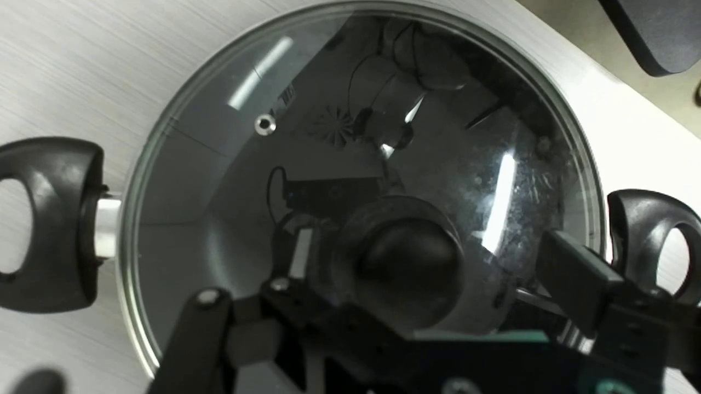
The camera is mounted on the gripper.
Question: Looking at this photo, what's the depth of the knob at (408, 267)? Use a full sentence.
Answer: The estimated depth of the knob at (408, 267) from the camera is 162 mm.

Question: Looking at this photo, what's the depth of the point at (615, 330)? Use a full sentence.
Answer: The estimated depth of the point at (615, 330) from the camera is 91 mm.

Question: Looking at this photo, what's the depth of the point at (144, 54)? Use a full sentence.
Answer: The estimated depth of the point at (144, 54) from the camera is 284 mm.

